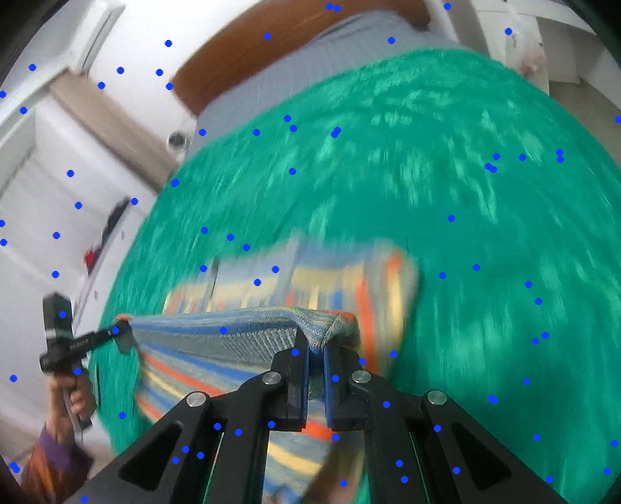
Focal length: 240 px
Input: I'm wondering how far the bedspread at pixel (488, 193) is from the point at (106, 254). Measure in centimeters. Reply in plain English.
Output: About 247.5cm.
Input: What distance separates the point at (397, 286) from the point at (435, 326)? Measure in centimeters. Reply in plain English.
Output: The distance is about 4.9cm.
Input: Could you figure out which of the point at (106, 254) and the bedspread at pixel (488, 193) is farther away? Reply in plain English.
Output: The point at (106, 254) lies farther out.
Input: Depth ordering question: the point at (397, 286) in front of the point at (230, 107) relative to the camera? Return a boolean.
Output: true
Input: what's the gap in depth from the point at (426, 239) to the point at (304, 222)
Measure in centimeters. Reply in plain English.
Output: It's 10.8cm farther away.
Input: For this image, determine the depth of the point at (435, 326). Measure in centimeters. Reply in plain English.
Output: 17.7cm, roughly.
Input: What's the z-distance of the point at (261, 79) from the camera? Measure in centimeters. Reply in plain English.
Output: It's about 115.7cm away.
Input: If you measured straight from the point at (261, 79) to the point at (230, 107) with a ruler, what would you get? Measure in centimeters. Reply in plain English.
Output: Straight line: 25.0cm.
